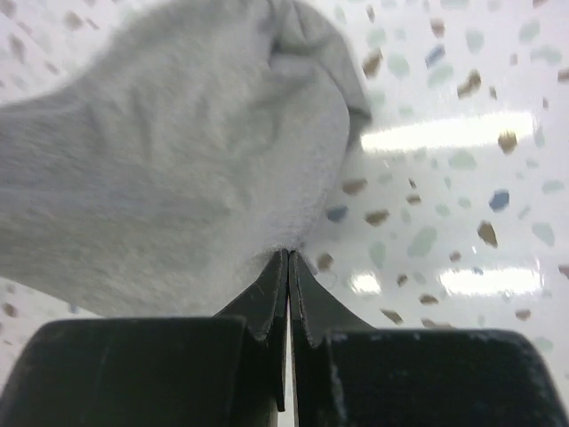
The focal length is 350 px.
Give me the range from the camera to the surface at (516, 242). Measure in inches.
10.1in.
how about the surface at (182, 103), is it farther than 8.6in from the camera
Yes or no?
Yes.
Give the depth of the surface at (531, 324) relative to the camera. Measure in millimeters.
257mm.
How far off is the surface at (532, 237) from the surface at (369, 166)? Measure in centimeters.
12.9cm.
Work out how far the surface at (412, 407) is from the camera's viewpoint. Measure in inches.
1.1in.
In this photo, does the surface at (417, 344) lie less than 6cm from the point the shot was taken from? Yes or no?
Yes.
